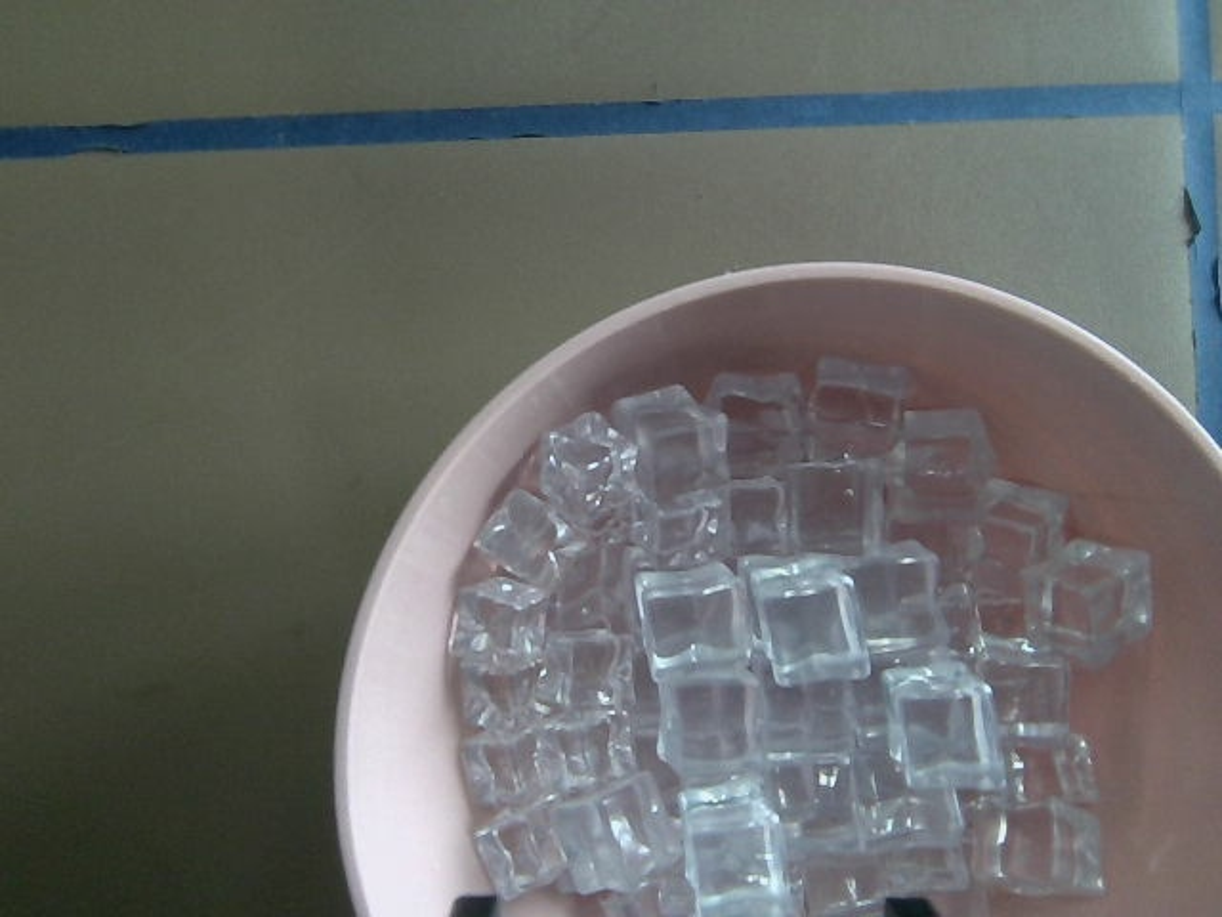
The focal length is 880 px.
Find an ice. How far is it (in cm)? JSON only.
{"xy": [1089, 597], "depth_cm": 21.7}
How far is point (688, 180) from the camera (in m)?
0.280
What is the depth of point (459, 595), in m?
0.226
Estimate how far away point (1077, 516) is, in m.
0.227
